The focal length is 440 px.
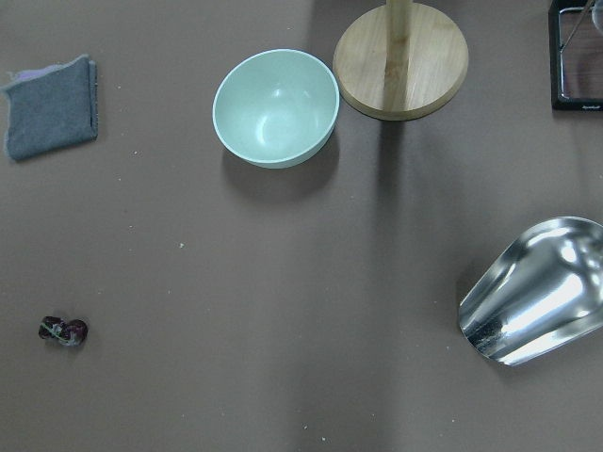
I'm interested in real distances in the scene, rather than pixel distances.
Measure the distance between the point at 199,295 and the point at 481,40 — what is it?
1.397 feet

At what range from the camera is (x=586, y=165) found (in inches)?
17.11

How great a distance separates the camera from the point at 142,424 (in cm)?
43.8

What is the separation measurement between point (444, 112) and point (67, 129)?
1.504 feet

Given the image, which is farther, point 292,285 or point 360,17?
point 360,17

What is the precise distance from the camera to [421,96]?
47.5 cm

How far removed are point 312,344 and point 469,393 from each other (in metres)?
0.15

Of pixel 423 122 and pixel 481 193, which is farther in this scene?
pixel 423 122

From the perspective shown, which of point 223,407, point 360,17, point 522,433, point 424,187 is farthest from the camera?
point 360,17

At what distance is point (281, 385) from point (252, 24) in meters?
0.44

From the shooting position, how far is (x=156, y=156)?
526 mm

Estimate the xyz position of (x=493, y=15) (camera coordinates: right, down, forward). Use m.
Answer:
(0.220, -0.241, 0.501)

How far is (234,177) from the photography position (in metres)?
0.50

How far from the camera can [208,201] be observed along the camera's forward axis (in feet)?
1.63

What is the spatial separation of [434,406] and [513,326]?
0.10 metres

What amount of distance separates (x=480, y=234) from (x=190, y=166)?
0.33 metres

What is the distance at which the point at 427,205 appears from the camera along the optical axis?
0.45 meters

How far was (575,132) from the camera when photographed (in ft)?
1.46

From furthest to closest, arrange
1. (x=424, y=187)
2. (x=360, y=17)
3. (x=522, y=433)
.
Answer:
(x=360, y=17) > (x=424, y=187) > (x=522, y=433)

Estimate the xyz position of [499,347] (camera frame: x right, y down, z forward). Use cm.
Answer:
(17.5, 10.9, 38.7)

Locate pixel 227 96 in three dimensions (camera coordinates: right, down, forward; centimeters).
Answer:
(-8.2, -14.0, 47.4)

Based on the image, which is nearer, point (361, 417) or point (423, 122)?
point (361, 417)

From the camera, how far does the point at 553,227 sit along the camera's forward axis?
391mm
